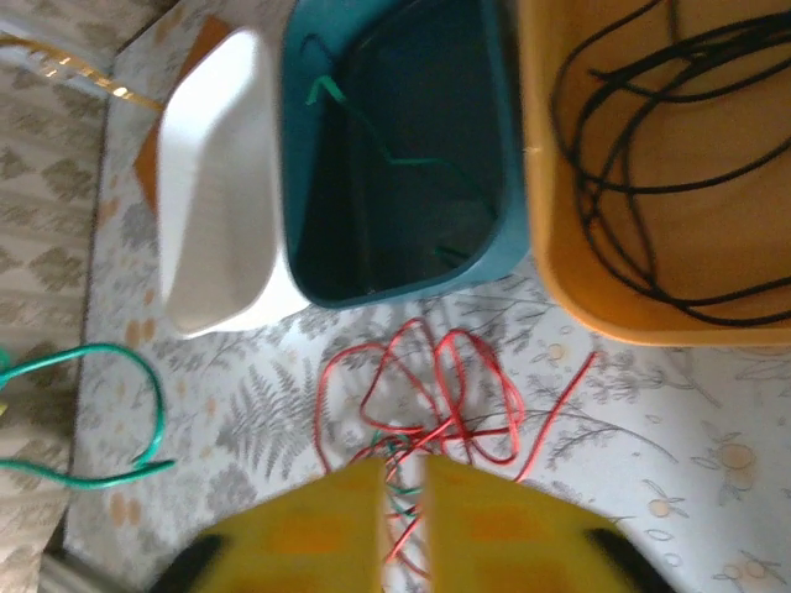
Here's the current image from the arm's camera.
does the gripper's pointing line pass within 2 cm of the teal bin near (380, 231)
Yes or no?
No.

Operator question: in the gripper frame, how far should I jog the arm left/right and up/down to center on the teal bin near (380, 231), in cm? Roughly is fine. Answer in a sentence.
The in-plane displacement from the gripper axis to the teal bin near (380, 231) amounts to 1 cm to the left and 4 cm down.

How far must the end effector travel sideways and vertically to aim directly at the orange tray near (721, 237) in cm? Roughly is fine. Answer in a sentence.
Depth aside, aligning with the orange tray needs a move of 15 cm to the right and 0 cm up.

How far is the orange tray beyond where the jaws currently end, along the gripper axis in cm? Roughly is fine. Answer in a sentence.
Along the gripper's pointing direction, the orange tray lies ahead of the fingertips by 14 cm.

